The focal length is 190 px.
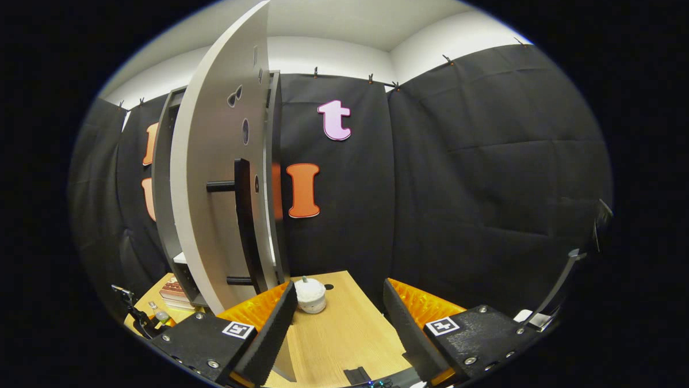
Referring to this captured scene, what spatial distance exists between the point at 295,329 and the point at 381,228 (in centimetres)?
73.4

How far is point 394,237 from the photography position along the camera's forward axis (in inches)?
41.17

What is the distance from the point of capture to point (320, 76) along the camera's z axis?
884 mm

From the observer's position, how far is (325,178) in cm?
92.3

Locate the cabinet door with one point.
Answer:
(221, 177)

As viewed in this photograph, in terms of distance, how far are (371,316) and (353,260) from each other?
46.0 cm

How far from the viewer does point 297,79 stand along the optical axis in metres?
0.846

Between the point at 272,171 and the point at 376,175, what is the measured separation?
2.253 feet

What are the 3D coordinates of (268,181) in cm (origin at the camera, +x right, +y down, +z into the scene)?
(-17.6, -3.5, 39.9)

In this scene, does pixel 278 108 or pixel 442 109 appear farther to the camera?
pixel 442 109

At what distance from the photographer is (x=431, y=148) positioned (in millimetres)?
817

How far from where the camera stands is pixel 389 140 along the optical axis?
101.3 centimetres

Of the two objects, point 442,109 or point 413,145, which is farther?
point 413,145

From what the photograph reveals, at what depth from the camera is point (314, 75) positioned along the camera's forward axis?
0.874 meters

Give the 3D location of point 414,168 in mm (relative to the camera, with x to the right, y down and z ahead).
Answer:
(374, -156, 926)

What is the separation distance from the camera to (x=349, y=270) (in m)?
0.977

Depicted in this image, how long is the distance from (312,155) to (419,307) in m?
0.890

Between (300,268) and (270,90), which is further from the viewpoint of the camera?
(300,268)
